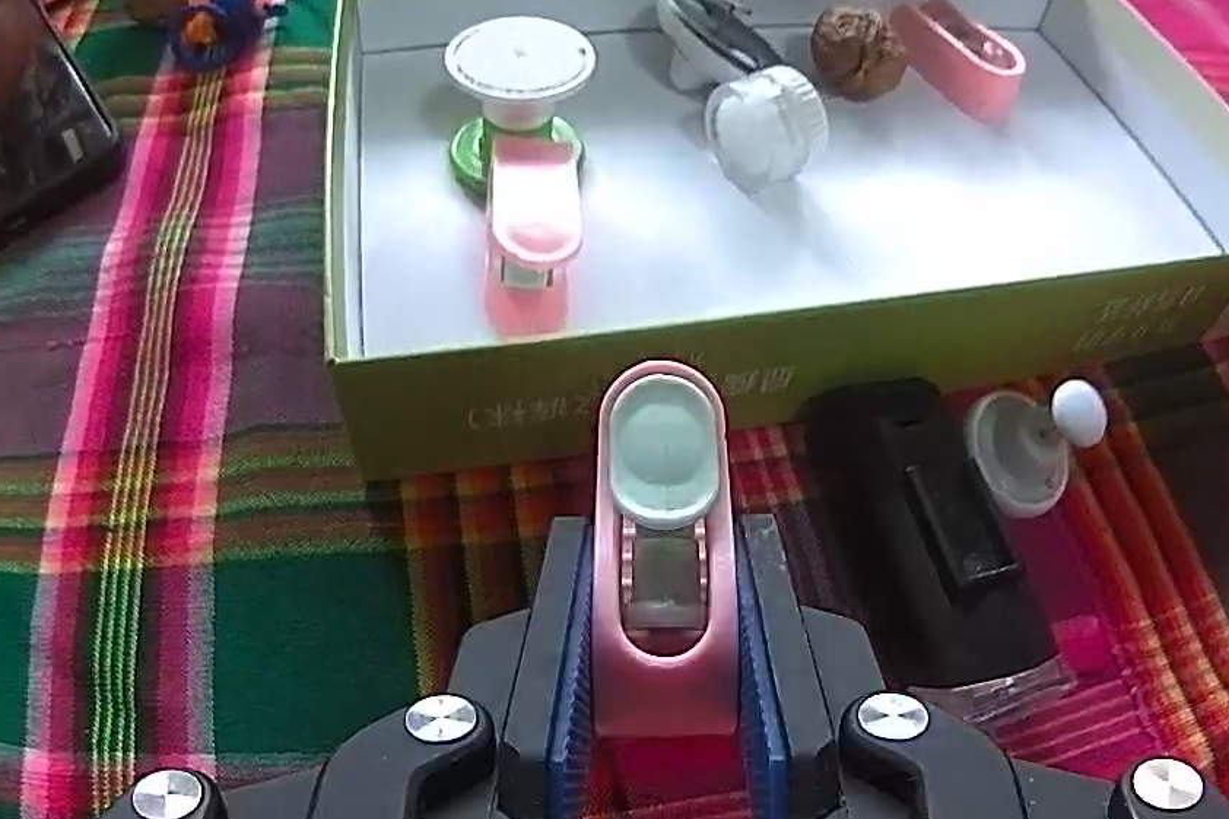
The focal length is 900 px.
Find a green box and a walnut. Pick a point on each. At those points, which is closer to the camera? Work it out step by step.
Green box: at (806, 348), depth ≈ 15.7 cm
Walnut: at (860, 48), depth ≈ 23.8 cm
Depths: 15.7 < 23.8
Closer: green box
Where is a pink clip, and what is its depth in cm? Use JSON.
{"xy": [533, 232], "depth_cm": 17.0}
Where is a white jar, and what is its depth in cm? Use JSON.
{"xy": [765, 123], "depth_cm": 20.6}
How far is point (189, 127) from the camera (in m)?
0.224
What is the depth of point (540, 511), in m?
0.160
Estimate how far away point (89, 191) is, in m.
0.204
